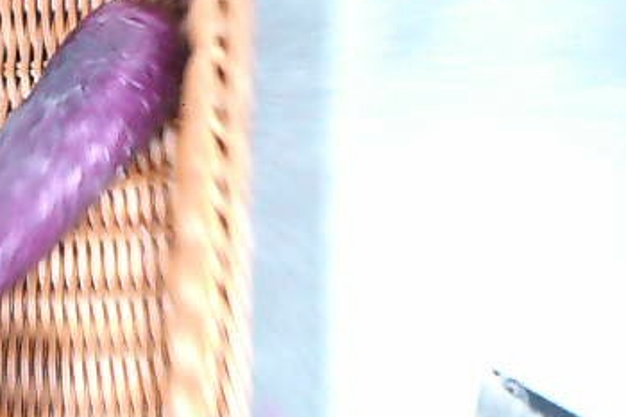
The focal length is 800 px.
So is the purple eggplant near (x=42, y=181) left of the fingers, or right of them?
Options: left | right
-> left
If the gripper moves 0.16 m in the direction it points, is it still short of the purple eggplant near (x=42, y=181), or not?
Options: No | Yes
-> No
